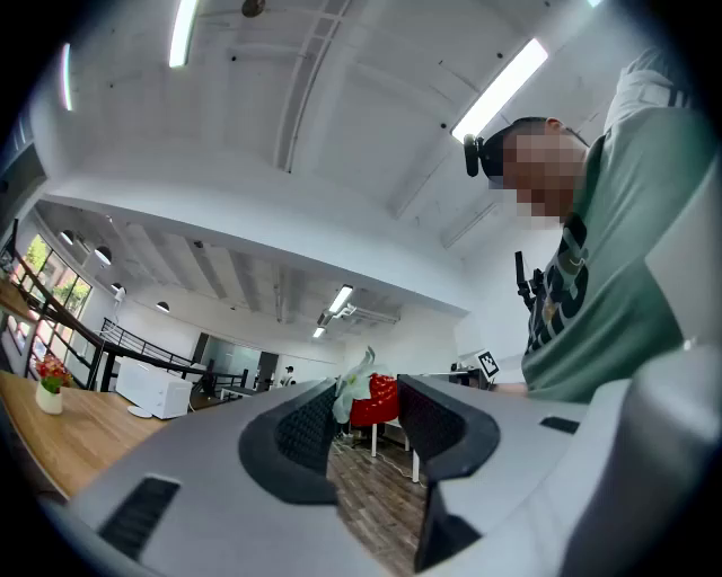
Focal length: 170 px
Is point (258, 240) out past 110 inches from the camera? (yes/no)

No

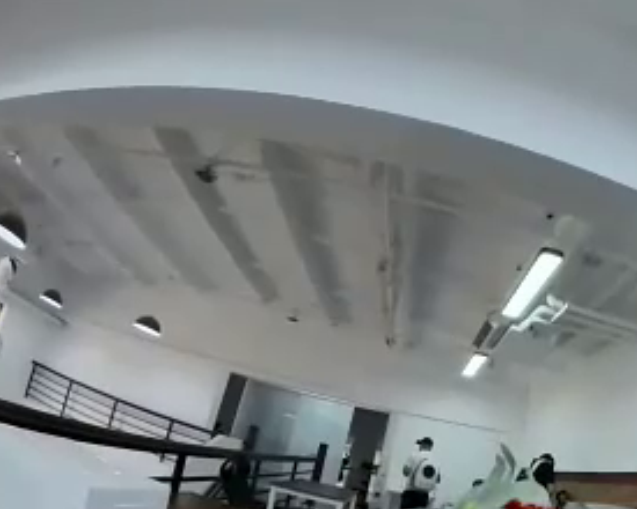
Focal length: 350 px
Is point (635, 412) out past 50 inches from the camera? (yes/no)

Yes

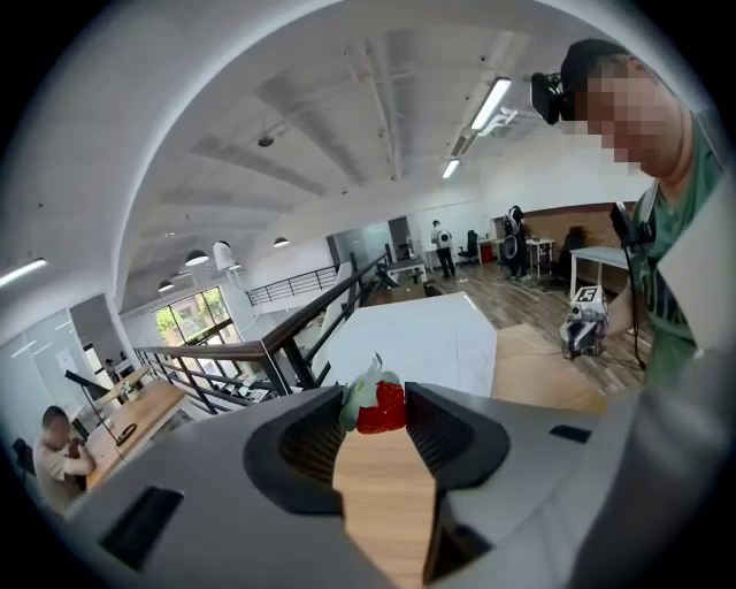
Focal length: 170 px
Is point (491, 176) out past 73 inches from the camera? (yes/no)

Yes

